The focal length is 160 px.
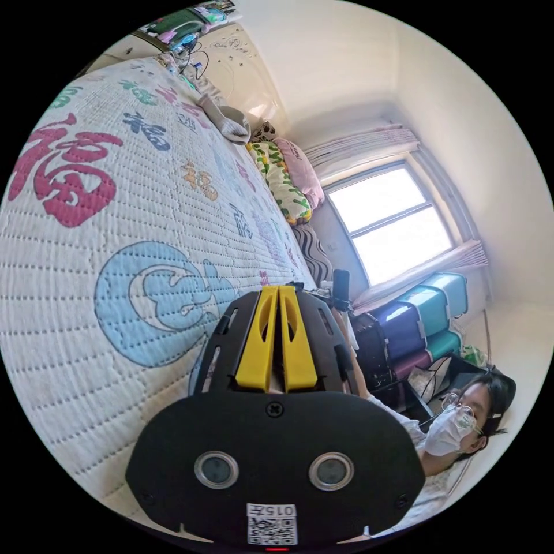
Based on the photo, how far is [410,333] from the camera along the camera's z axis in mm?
1112

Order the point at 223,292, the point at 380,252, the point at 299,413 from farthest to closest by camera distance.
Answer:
the point at 380,252, the point at 223,292, the point at 299,413

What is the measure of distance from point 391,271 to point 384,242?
42.7 cm

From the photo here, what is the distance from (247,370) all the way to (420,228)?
2.832m

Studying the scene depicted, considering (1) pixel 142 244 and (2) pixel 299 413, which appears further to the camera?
(1) pixel 142 244

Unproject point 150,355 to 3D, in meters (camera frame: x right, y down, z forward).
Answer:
(-0.080, 0.046, 0.075)

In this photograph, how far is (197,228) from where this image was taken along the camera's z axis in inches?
6.60

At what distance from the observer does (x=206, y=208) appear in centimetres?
19.7

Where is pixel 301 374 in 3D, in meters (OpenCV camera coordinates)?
(0.009, 0.040, 0.062)

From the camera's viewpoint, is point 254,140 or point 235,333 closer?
point 235,333

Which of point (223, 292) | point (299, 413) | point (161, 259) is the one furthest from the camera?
point (223, 292)

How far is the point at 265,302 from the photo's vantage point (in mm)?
105

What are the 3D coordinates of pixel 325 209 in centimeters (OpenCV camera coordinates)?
(60.4, -95.7, 200.2)

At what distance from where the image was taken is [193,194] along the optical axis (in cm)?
17.6

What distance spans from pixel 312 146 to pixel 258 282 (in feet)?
8.744

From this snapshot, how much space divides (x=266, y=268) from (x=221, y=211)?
152 mm

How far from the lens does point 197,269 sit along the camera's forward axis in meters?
0.149

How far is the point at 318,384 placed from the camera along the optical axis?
0.199 feet

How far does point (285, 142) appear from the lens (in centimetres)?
153.9

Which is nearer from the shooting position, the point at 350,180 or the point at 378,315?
the point at 378,315

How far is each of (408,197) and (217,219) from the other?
2926 mm

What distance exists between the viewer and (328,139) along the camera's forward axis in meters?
1.840

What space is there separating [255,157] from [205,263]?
1.540 m
